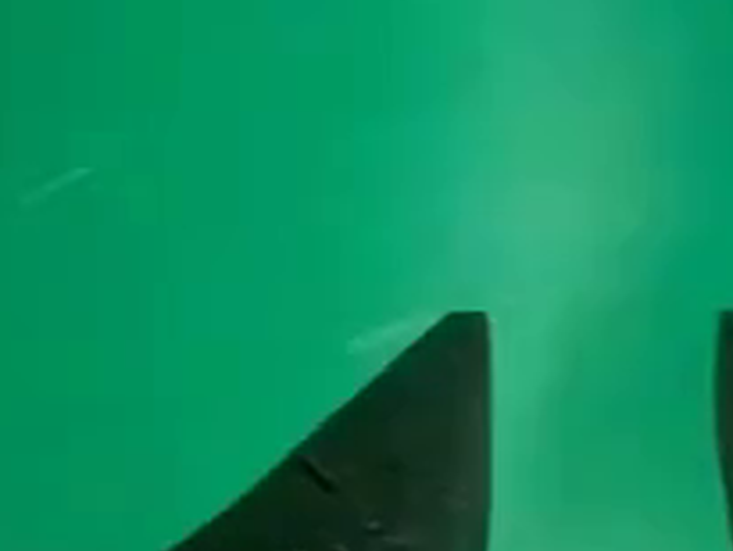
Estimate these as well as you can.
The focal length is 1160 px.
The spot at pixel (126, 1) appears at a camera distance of 29.8 cm.
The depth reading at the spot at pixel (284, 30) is 28.5 cm.
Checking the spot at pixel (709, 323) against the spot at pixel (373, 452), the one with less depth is the spot at pixel (373, 452).
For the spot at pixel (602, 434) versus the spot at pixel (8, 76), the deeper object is the spot at pixel (8, 76).
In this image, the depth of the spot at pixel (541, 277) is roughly 26.5 cm.
